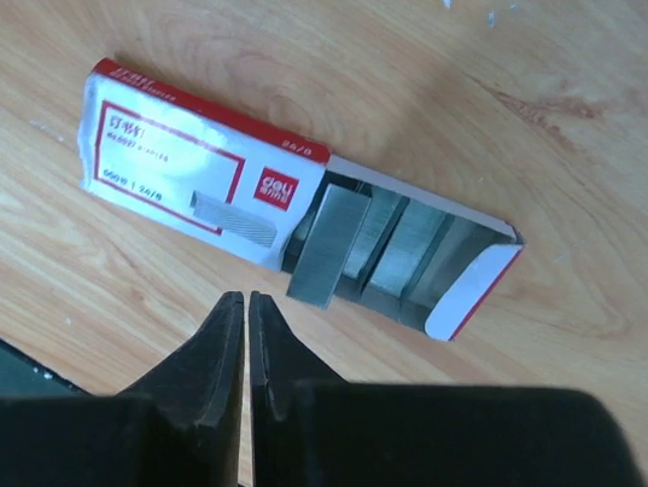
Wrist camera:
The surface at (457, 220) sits 14 cm from the camera.
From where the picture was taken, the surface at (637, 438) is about 18 cm away.
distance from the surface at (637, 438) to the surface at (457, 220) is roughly 10 cm
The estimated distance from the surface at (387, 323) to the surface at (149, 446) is 14 cm.
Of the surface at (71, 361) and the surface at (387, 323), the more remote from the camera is the surface at (71, 361).
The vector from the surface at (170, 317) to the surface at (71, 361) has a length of 7 cm.
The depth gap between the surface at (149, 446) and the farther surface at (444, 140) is 10 cm.
